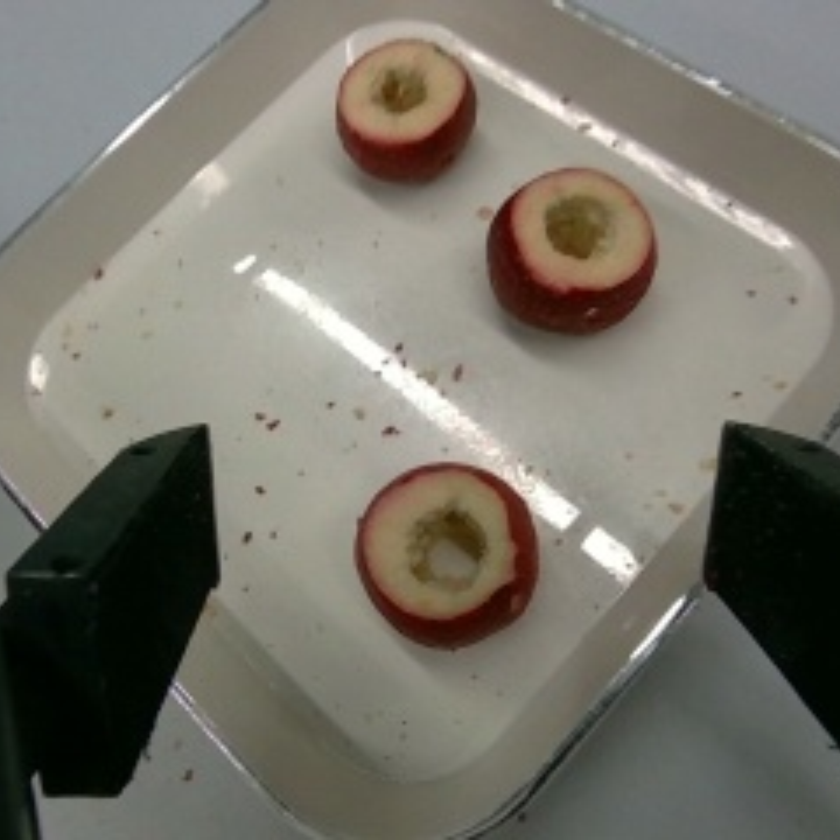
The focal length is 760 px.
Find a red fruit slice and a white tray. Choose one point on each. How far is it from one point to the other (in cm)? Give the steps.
Red fruit slice: at (442, 544), depth ≈ 13.3 cm
White tray: at (239, 288), depth ≈ 16.9 cm
Offset in the image plane ≈ 6.6 cm
Depth offset = 16.9 - 13.3 = 3.6 cm
Distance = sqrt(offset in the image plane^2 + depth offset^2) = sqrt(6.6^2 + 3.6^2) = 7.5 cm
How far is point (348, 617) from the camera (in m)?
0.14
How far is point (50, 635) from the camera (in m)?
0.07
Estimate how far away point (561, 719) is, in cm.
11.9
